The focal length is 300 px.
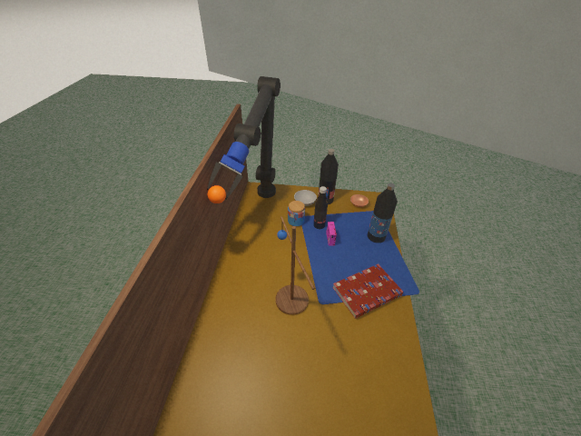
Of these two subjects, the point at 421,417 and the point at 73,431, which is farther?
the point at 421,417

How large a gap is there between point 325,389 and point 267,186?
1030 mm

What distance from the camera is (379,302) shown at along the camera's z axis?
1.19 m

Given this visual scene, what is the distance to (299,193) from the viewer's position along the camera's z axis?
1.69 metres

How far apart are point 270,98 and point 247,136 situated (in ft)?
0.90

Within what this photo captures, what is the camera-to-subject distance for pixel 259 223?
1.55 m

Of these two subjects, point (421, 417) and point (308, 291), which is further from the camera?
point (308, 291)

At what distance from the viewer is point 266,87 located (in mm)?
1377

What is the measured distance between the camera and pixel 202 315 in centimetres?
117.1

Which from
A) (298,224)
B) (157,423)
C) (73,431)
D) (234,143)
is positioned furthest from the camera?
(298,224)

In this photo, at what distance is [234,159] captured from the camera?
1.19 meters

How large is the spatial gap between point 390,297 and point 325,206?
491mm

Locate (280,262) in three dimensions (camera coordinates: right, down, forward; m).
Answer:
(-0.043, 0.198, 1.369)

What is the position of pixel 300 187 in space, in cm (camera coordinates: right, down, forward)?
(6.1, -17.8, 178.0)

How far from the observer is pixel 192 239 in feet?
3.46

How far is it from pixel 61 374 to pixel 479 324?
2.65m

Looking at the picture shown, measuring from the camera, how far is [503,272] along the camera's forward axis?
2.38m

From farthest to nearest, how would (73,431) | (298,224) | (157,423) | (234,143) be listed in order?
1. (298,224)
2. (234,143)
3. (157,423)
4. (73,431)

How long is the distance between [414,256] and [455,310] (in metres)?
0.51

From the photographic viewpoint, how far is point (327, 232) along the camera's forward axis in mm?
1472

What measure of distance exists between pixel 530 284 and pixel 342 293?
76.70 inches

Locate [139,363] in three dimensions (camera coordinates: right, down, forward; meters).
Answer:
(-0.387, 0.373, 0.778)
